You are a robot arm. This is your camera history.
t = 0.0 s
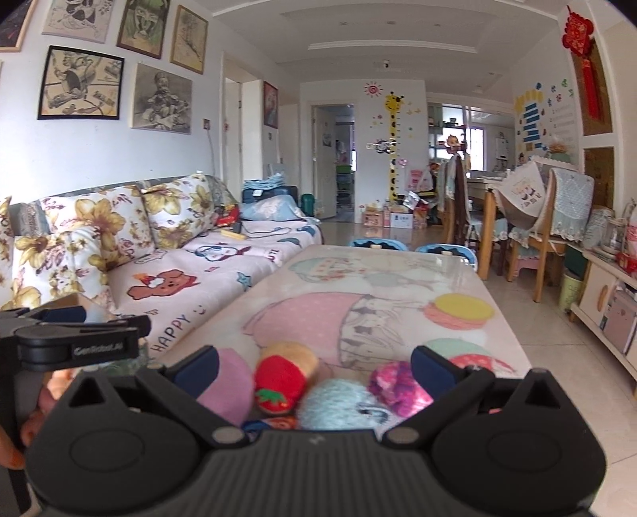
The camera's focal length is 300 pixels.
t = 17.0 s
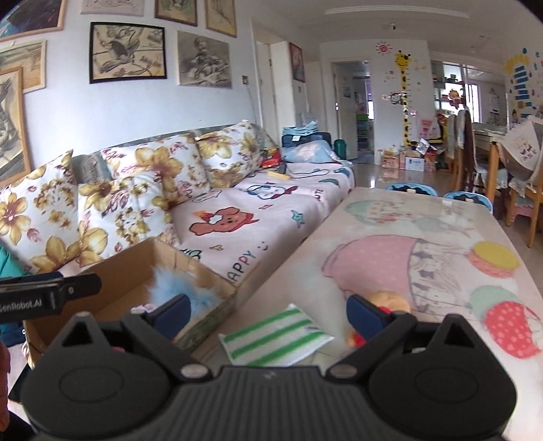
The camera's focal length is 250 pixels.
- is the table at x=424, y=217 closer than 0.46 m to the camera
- no
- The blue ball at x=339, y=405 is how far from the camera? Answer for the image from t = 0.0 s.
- ~0.24 m
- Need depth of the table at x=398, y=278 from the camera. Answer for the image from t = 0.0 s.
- ~0.69 m
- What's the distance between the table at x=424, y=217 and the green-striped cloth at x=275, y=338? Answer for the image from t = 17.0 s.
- ~0.57 m
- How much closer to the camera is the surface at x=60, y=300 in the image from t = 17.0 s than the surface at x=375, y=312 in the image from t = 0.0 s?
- 0.42 m
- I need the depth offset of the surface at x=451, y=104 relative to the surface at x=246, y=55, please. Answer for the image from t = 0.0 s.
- ~1.45 m
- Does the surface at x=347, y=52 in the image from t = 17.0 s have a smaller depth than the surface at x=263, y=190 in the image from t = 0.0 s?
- no
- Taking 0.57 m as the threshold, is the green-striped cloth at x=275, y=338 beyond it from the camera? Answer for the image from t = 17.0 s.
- no
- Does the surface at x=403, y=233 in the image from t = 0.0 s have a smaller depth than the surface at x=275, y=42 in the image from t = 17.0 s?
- no
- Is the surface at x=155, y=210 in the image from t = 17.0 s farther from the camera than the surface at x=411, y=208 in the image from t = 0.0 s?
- no
